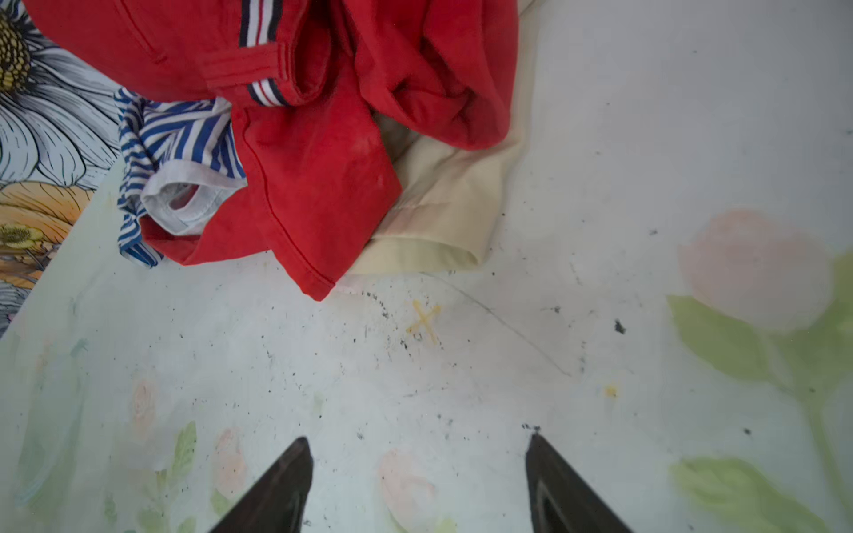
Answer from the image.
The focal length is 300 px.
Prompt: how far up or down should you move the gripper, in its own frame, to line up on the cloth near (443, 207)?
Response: up 5.1 centimeters

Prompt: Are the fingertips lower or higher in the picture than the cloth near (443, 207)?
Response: lower

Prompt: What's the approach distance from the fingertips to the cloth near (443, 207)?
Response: 8.6 centimeters

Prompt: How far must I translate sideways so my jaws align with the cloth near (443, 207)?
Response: right 1.4 centimeters

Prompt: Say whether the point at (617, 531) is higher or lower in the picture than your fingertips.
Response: lower

